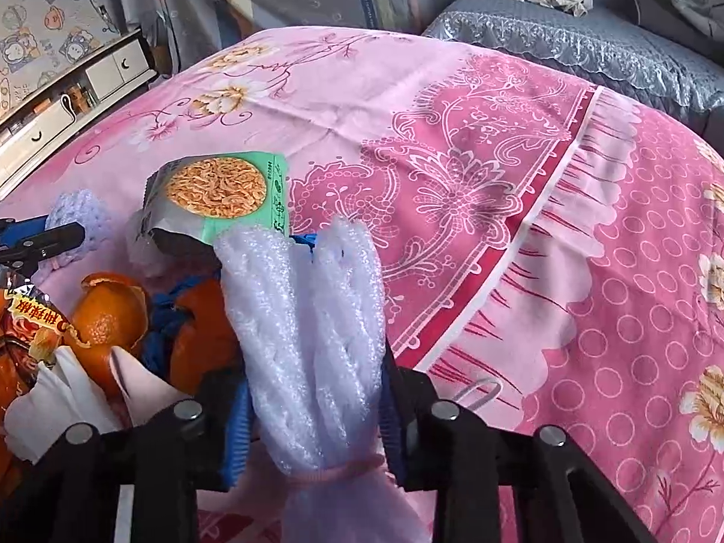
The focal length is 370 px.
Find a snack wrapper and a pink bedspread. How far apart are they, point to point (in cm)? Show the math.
Snack wrapper: pixel (202, 196), depth ≈ 15.4 cm
Pink bedspread: pixel (569, 247), depth ≈ 15.5 cm
Gap across the image ≈ 17.8 cm
Depth gap = 15.5 - 15.4 = 0.1 cm
Straight-line distance = sqrt(gap across the image^2 + depth gap^2) = sqrt(17.8^2 + 0.1^2) = 17.8 cm
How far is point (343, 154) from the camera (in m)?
0.243
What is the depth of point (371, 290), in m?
0.105
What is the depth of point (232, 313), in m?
0.101
